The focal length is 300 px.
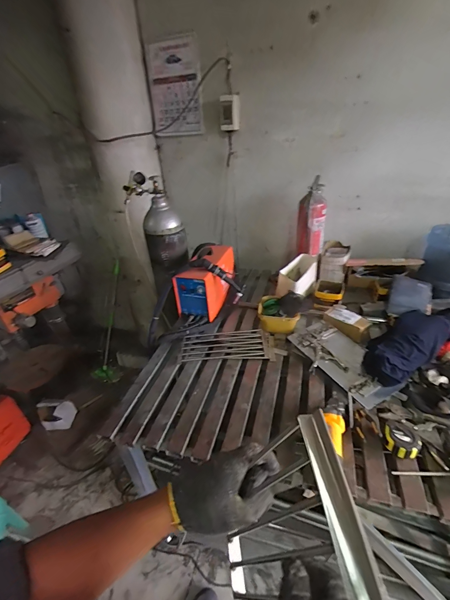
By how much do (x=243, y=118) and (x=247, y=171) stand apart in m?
0.233

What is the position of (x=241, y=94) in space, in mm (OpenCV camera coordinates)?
(72, -923, 1334)

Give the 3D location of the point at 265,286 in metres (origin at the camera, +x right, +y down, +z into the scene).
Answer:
(0.234, -0.079, 1.698)

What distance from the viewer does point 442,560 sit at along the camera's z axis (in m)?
1.107

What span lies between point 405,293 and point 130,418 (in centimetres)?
117.8

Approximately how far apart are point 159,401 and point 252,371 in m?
0.341

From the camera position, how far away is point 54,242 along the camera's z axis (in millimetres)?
1530

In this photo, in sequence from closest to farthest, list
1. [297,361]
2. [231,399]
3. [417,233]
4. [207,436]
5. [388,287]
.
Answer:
[207,436] < [231,399] < [297,361] < [388,287] < [417,233]

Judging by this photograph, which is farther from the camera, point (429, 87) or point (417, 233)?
point (417, 233)

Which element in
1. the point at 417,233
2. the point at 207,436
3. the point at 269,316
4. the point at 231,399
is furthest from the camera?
the point at 417,233

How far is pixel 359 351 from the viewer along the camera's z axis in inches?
43.96

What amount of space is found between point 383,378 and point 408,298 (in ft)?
1.457

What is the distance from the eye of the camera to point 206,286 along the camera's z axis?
1.225m

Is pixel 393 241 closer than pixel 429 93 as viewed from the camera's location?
No

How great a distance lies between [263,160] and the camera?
149.0 centimetres

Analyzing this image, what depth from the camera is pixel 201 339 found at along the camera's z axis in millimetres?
1270

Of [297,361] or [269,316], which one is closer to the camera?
[297,361]

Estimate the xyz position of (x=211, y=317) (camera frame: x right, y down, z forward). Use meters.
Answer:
(-0.060, 0.076, 1.314)

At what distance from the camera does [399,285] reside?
1.284 metres

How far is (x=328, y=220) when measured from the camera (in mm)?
1596

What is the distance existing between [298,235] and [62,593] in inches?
56.75

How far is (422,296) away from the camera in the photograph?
121.6 cm

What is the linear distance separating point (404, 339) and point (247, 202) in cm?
102.9
